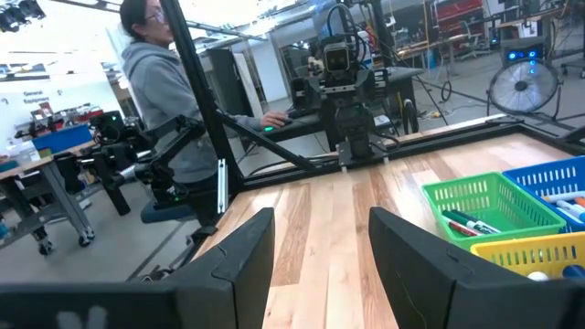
forward reach from the fingertips to the yellow basket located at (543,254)	6.1 inches
in-plane offset from the tool axis to the yellow basket	9.6 inches right and 5.3 inches down
